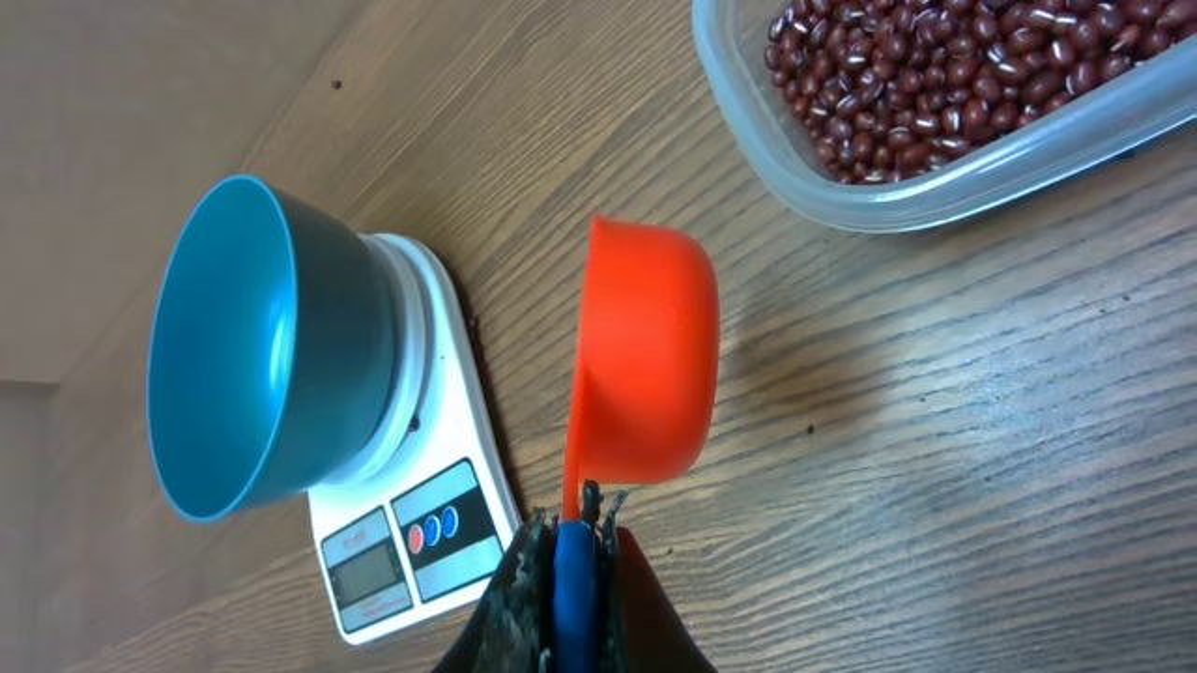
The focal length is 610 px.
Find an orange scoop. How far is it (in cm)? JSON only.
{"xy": [646, 371], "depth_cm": 12.6}
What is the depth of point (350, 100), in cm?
45.4
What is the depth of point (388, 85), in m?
0.426
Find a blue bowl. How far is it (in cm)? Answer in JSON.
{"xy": [272, 344], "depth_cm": 37.3}
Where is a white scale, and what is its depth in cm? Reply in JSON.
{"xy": [414, 507], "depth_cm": 31.4}
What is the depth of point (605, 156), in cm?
29.5
